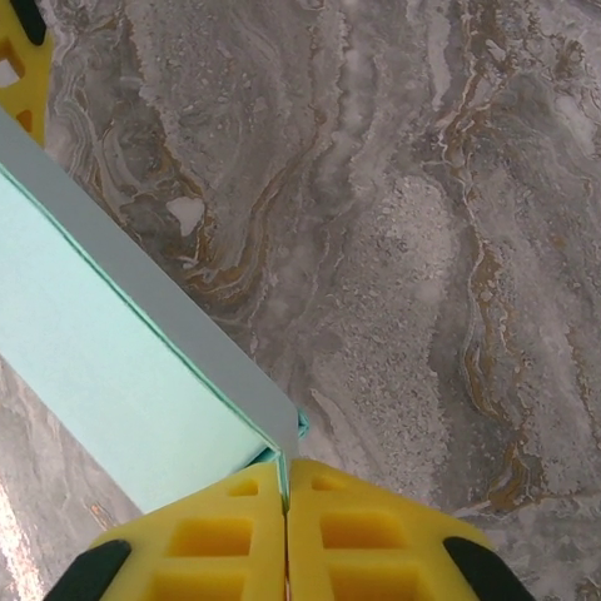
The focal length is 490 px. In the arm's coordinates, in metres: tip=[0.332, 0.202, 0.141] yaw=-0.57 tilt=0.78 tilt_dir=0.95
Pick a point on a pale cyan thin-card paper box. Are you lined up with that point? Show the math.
Pale cyan thin-card paper box: at (172, 410)
Where the gripper would land if lowered vertically: (274, 478)
Error right in the picture ≈ -0.021 m
Error up in the picture ≈ 0.015 m
Picture right, in the arm's axes = (cos(yaw), sin(yaw)) = (cos(-0.57), sin(-0.57)) = (0.842, -0.540)
Picture up, in the arm's axes = (-sin(yaw), cos(yaw)) = (0.540, 0.842)
Move = error right × picture right + error up × picture up = -0.021 × (0.842, -0.540) + 0.015 × (0.540, 0.842) = (-0.010, 0.024) m
Goal = tip + move = (0.332, 0.202) + (-0.010, 0.024) = (0.322, 0.226) m
Length of the move = √((-0.010)² + 0.024²) = 0.026 m
Lined up (within 0.02 m)? 0.026 ≥ 0.02, so no
